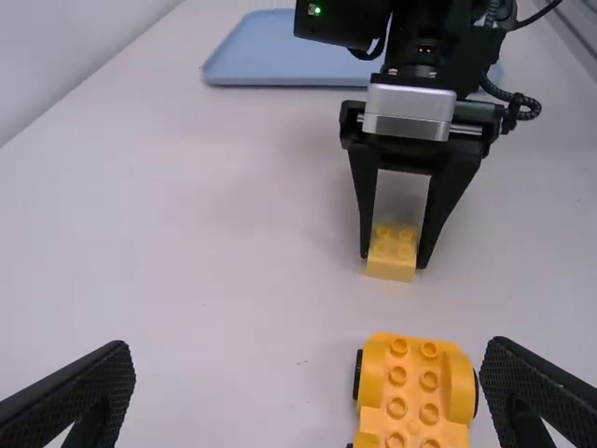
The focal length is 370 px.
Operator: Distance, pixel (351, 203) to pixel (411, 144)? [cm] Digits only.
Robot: 9.7
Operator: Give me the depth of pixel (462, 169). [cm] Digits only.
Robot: 21.9
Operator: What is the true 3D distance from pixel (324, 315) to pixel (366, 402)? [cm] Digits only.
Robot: 6.9
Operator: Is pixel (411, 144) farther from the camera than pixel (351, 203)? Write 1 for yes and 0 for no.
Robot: 0
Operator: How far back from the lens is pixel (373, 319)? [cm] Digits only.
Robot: 23.5
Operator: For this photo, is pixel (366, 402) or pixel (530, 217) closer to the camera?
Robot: pixel (366, 402)
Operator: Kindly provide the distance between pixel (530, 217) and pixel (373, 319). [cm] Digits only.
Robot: 15.9
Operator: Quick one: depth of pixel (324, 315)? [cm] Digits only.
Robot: 23.9
